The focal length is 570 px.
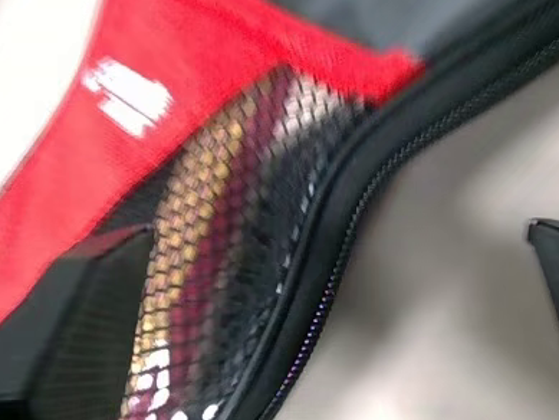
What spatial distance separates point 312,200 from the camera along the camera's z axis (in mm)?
122

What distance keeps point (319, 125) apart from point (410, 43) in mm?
26

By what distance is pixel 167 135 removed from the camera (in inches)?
5.94

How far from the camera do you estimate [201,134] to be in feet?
0.471

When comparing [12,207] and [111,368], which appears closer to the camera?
[111,368]

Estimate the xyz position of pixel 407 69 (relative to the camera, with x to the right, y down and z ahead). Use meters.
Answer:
(0.026, -0.029, 0.115)

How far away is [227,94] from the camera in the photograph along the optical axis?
141 millimetres

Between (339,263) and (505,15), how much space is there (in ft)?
0.209

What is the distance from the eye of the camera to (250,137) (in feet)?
0.442

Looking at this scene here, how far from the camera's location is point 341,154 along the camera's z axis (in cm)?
12.0

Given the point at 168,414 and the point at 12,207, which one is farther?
the point at 12,207

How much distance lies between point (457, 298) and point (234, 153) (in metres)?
0.061

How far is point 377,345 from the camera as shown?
0.136 m

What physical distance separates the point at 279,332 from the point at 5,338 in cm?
6.8

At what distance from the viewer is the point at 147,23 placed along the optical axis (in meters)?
0.163

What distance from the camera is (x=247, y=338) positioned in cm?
12.5

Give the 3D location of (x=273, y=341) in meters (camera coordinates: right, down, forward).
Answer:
(-0.001, 0.028, 0.124)

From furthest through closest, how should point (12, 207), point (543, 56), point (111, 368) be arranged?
point (12, 207) > point (543, 56) > point (111, 368)

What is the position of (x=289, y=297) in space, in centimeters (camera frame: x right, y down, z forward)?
(0.2, 1.9, 12.3)

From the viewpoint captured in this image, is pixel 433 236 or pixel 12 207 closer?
pixel 433 236

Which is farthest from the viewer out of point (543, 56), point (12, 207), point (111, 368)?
point (12, 207)

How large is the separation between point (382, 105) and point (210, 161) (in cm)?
4.5

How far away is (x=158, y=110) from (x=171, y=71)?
1.1cm
